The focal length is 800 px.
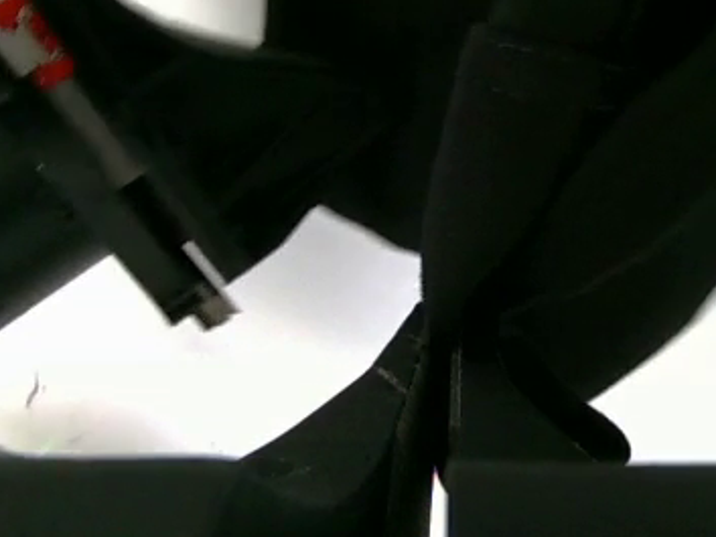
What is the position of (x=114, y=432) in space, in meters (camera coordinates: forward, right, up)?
(0.469, -0.132, -0.090)

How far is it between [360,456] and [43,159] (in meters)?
0.134

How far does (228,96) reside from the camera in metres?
0.222

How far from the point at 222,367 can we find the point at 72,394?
0.120 m

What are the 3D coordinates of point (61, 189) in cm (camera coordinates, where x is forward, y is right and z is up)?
(19.2, -6.7, 1.8)

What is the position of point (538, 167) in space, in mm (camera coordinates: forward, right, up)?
(127, 29, 16)

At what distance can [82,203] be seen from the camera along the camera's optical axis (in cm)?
19.6

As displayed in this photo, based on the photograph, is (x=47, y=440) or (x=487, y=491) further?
(x=47, y=440)

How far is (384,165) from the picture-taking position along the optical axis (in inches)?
10.60

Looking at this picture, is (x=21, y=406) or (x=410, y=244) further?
(x=21, y=406)

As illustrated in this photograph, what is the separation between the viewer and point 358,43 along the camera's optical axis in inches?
9.97

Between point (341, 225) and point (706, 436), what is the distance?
0.522ft

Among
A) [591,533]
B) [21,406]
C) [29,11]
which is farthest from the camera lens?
[21,406]

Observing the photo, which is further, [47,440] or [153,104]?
[47,440]

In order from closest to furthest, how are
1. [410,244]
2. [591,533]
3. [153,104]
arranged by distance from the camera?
[591,533]
[153,104]
[410,244]

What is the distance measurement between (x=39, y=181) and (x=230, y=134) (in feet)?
0.163

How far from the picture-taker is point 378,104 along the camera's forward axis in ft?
0.836

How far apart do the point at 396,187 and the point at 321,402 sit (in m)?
0.137

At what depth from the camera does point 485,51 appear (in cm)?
12.1

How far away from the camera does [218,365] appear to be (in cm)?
39.5

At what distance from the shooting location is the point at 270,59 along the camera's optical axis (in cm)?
23.1

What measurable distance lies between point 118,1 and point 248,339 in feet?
0.669

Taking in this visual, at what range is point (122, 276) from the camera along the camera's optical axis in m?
0.395
